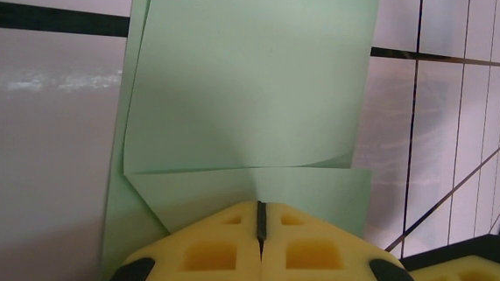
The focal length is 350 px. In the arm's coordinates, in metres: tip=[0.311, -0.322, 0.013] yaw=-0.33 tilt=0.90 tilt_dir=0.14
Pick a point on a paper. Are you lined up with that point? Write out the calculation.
Paper: pixel (250, 37)
Going straight down, the gripper lands at: (246, 213)
Offset right in the picture ≈ 0.000 m
Offset up in the picture ≈ 0.050 m
Picture right, in the arm's axes = (cos(yaw), sin(yaw)) = (cos(-0.33), sin(-0.33)) = (0.946, -0.324)
Picture up, in the arm's axes = (-sin(yaw), cos(yaw)) = (0.324, 0.946)
Move = offset right * picture right + offset up * picture up = 0.000 * (0.946, -0.324) + 0.050 * (0.324, 0.946) = (0.016, 0.047) m
Target = tip + move = (0.311, -0.322) + (0.016, 0.047) = (0.327, -0.275) m
Length of the move = sqrt(0.016^2 + 0.047^2) = 0.050 m
Lined up (within 0.02 m)? 0.050 >= 0.02, so no
